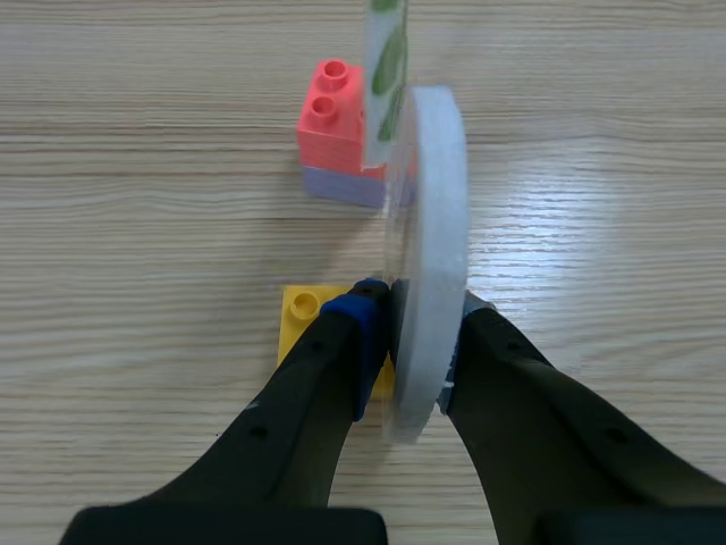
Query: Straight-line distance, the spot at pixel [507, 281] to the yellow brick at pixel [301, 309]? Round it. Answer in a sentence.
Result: I get 8 cm.
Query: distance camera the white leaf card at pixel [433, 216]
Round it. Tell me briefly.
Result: Roughly 9 cm from the viewpoint.
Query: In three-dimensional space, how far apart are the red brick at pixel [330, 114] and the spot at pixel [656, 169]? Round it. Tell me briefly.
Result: Straight line: 14 cm.
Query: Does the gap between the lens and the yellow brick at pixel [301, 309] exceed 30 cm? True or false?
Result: False
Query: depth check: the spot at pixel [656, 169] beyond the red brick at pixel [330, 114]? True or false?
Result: True
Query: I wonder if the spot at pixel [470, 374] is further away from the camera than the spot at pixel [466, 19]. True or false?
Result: False
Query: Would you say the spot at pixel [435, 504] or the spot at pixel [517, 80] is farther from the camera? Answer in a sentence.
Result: The spot at pixel [517, 80] is deeper.
